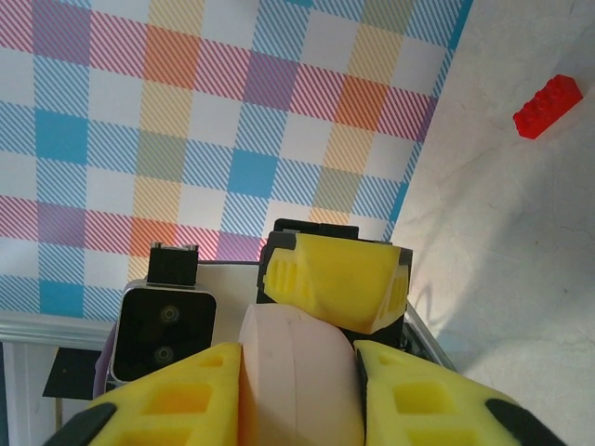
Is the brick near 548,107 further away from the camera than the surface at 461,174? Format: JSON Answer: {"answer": false}
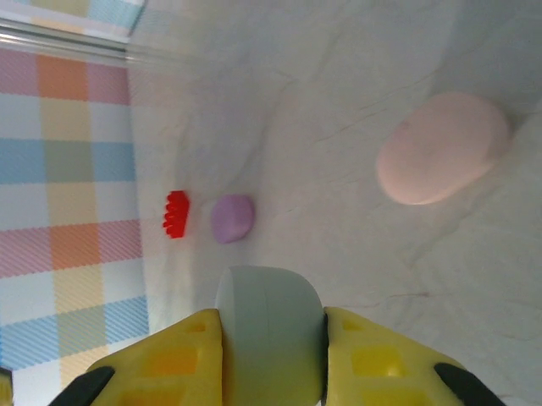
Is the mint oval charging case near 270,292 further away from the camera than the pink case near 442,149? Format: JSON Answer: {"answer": false}
